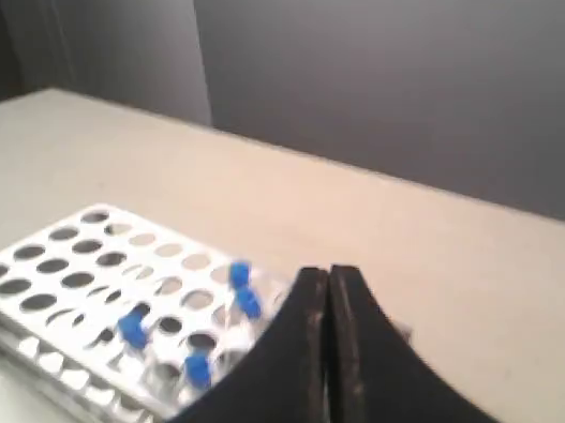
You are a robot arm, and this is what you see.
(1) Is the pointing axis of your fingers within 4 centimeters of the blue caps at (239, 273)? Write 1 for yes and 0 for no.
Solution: 0
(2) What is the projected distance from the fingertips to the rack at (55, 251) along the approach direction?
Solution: 22.6 centimeters
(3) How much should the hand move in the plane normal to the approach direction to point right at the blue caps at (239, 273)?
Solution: Left by 4.7 centimeters, down by 8.1 centimeters
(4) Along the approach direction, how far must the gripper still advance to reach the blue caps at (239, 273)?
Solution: 14.2 centimeters
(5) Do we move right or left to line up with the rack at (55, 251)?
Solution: Left
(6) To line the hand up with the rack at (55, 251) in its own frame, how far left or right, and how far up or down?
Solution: Left by 18.9 centimeters, down by 11.5 centimeters
